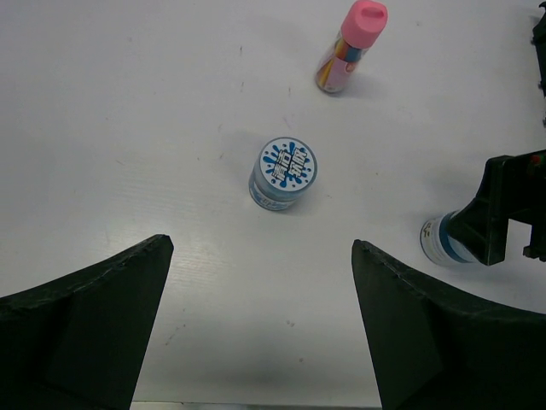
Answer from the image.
- forward reach from the gripper tips to the bottle at pixel column 364, row 21: 11.3 inches
- end effector lateral offset to the bottle at pixel column 364, row 21: right by 3.9 inches
